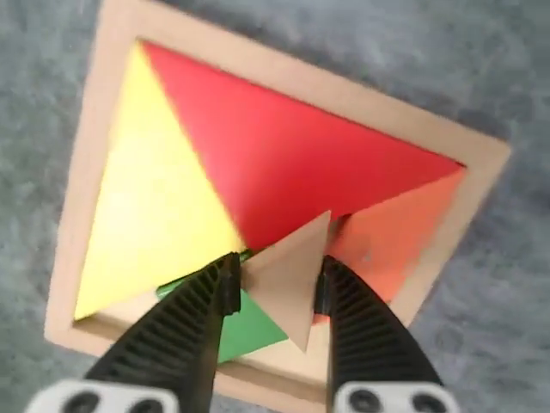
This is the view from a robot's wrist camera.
From the camera, pixel (493, 373) is more distant than the square wooden tray at (87, 198) by 29mm.
The distance between the camera and the yellow triangle at (155, 207) comes out to 123mm.
From the red triangle at (284, 164) to pixel (304, 95) it is 21mm.
distance from the square wooden tray at (87, 198) to the yellow triangle at (155, 207) is roughly 22mm
Straight-line distance, pixel (219, 260) to pixel (458, 127): 82mm.
The z-distance from the camera to the red triangle at (284, 164) is 117mm.
From the lens, pixel (522, 148) is about 123mm away.
